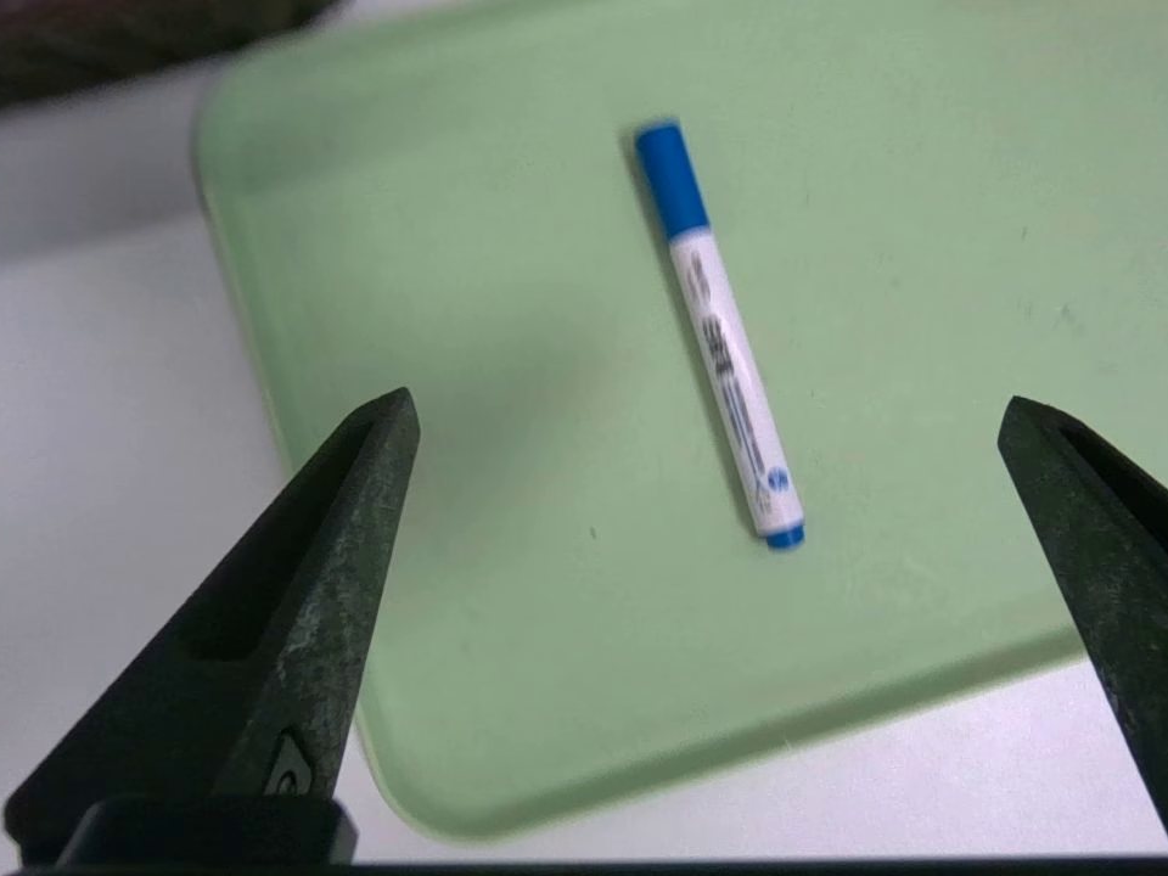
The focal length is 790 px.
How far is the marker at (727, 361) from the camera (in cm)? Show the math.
True span ≈ 15.6 cm
Endpoints: (652, 125), (787, 548)
Span in the image = √((787 − 652)² + (548 − 125)²) = 444 px
Depth = focal length × true span / span in the image = 790 × 15.6 / 444 = 27.8 cm
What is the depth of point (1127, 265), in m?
0.30
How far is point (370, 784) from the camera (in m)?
0.27
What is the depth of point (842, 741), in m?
0.28
